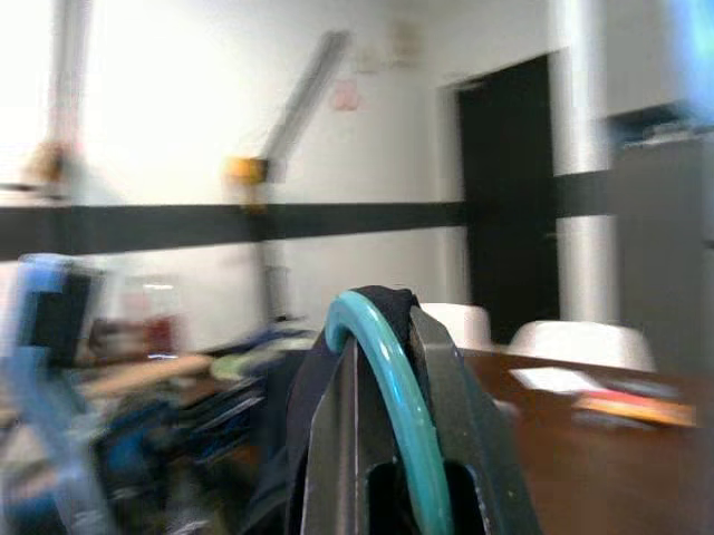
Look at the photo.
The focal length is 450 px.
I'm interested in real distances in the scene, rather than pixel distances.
> I'd like to know the distance between the spot at pixel (481,426) and the spot at pixel (413,333).
They're about 2.6 centimeters apart.
> Need to know the nearer one: the spot at pixel (436,321) or the teal hook.
Closer: the teal hook
